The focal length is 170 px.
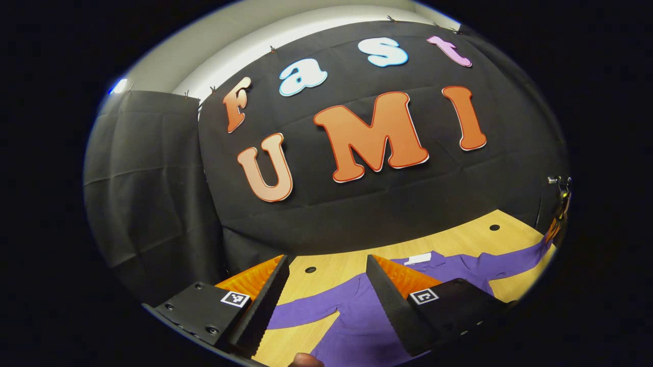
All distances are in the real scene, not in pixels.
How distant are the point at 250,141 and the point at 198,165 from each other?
0.494 meters

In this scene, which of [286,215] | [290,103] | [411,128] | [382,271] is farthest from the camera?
[286,215]

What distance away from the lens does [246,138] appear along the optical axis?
0.740 m

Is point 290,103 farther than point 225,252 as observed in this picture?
No

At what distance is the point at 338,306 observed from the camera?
37.9 centimetres

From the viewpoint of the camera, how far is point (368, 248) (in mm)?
722

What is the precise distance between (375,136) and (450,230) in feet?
2.003

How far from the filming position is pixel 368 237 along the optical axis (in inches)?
27.50

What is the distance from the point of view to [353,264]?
2.040 feet

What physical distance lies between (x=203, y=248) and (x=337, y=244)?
2.631 feet

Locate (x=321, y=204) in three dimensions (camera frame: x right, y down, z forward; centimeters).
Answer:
(-2.1, 8.5, 69.9)

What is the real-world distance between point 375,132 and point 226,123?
33.32 inches

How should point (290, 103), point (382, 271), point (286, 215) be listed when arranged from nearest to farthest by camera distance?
point (382, 271) → point (290, 103) → point (286, 215)

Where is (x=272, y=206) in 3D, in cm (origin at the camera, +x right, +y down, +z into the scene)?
(-27.4, 11.2, 79.3)

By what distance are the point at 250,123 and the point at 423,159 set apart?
2.646 feet

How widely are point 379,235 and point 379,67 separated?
82.0 centimetres

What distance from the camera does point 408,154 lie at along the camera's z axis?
1.698 feet

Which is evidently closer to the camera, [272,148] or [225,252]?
[272,148]

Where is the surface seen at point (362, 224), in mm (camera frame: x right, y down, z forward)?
(157, 186, 677)

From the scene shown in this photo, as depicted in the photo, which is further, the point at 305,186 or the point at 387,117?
the point at 305,186

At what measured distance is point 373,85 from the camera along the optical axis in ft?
1.582

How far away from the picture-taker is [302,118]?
2.004 ft

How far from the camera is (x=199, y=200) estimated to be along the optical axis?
79.9cm
